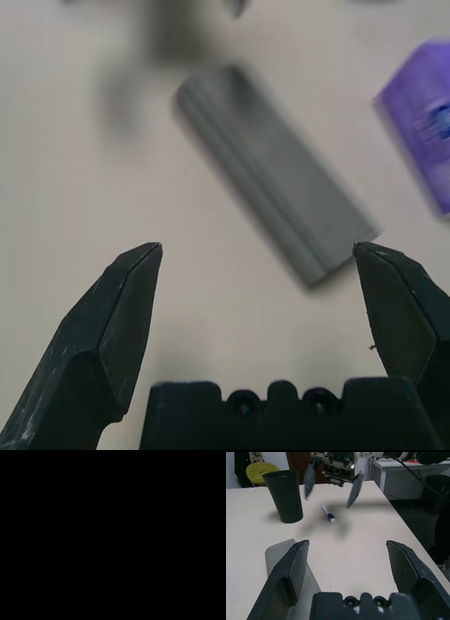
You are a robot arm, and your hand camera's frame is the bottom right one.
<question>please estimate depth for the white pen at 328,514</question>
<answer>37.5 centimeters</answer>
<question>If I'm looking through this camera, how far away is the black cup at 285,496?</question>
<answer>34.0 centimeters</answer>
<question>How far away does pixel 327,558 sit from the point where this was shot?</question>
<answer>24.6 centimeters</answer>
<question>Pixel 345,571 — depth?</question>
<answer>21.9 centimeters</answer>
